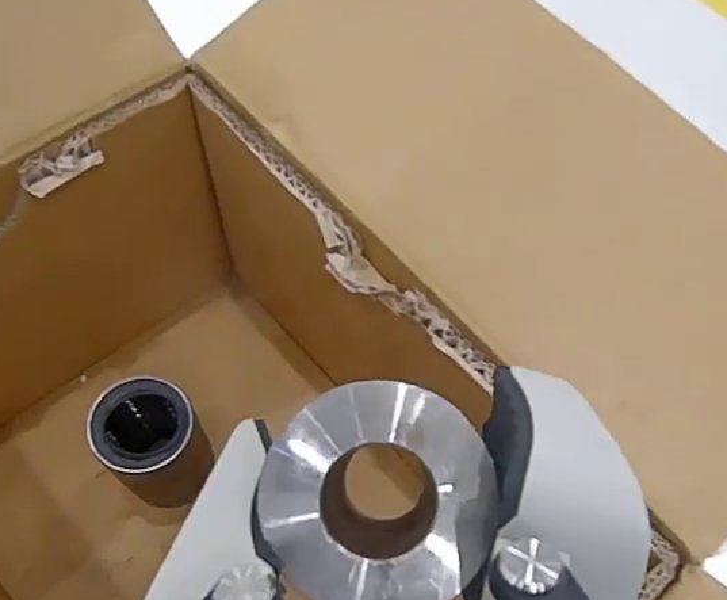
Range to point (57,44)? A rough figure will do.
Depth: 0.30 m.
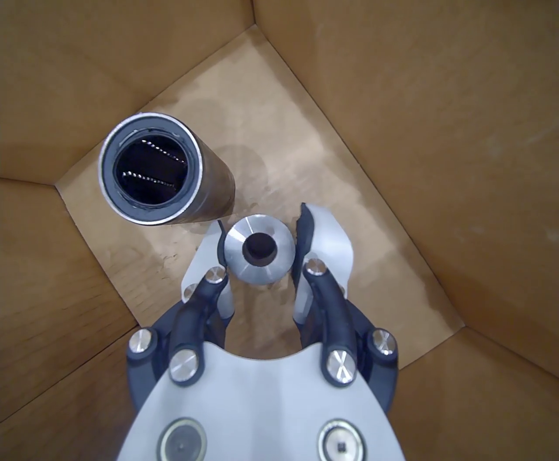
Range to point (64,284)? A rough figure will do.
Depth: 0.13 m.
